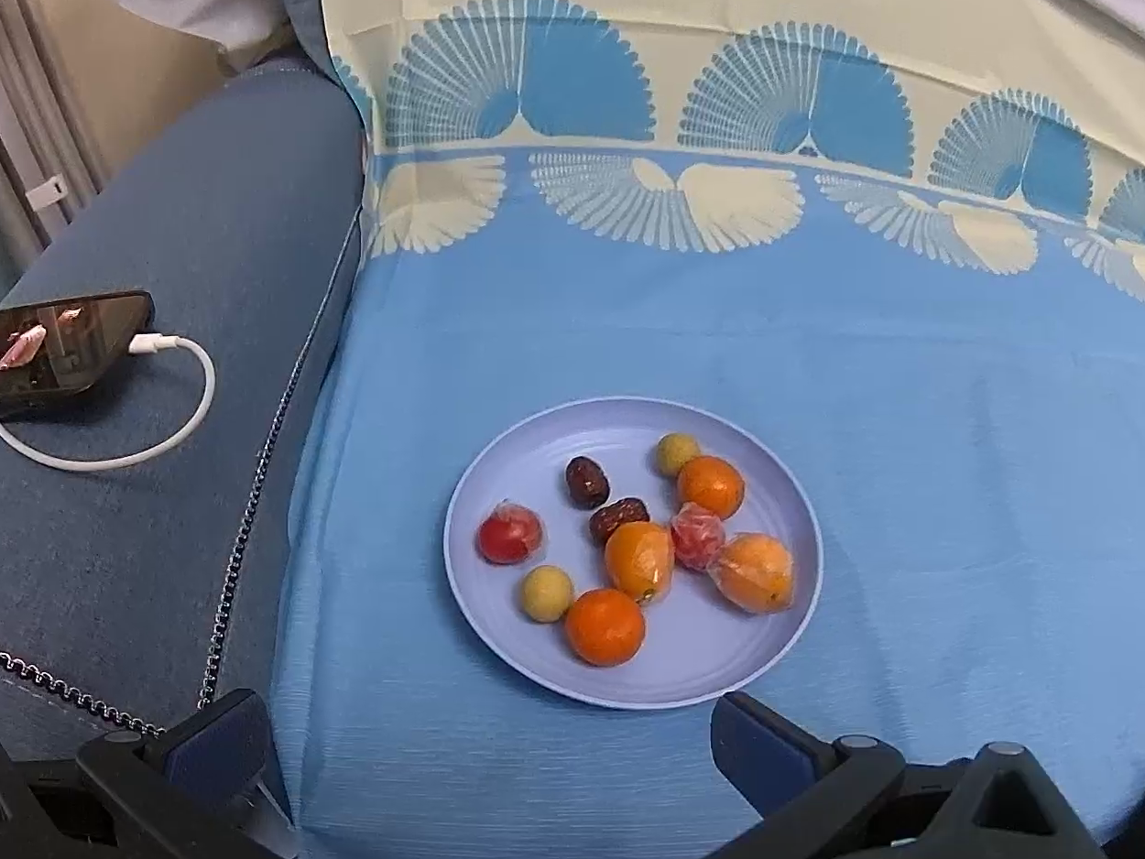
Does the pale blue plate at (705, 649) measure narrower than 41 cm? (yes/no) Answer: Yes
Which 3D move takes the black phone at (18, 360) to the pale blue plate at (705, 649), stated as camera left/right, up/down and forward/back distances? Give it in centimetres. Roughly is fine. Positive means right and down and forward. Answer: +32, +14, +7
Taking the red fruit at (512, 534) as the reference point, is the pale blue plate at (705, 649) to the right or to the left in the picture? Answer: right
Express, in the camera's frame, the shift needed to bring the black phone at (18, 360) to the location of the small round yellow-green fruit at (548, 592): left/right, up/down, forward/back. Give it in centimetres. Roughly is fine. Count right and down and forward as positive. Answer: +25, +11, +8
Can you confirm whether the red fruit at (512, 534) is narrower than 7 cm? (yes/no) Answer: Yes
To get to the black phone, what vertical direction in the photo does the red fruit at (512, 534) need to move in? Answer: up
